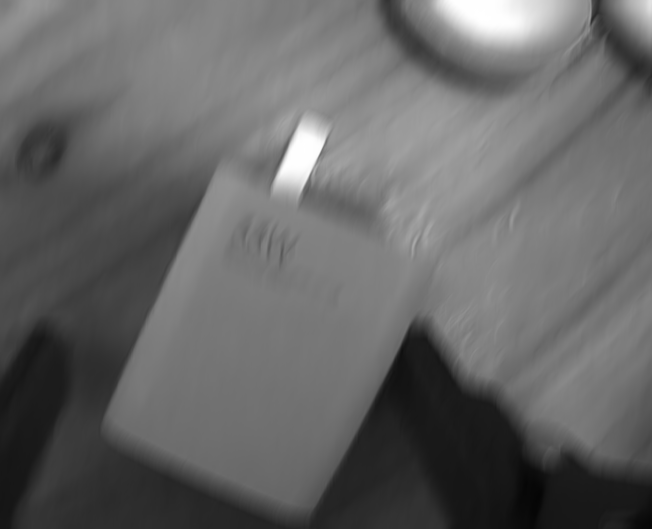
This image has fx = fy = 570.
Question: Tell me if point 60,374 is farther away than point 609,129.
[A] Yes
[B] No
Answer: B

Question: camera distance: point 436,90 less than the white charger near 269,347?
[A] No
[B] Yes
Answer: A

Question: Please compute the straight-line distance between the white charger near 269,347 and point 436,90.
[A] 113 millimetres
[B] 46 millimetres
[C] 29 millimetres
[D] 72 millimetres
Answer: D

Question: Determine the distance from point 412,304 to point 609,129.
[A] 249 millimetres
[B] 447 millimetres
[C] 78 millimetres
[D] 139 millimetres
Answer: C

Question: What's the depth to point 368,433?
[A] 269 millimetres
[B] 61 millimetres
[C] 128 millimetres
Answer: C

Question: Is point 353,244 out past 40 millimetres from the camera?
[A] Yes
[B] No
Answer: A

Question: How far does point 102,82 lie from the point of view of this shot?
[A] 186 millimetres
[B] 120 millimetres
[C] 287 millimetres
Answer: B

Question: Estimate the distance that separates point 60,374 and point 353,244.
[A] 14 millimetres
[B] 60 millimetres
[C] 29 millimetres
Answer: B

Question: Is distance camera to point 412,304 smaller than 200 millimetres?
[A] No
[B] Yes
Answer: B

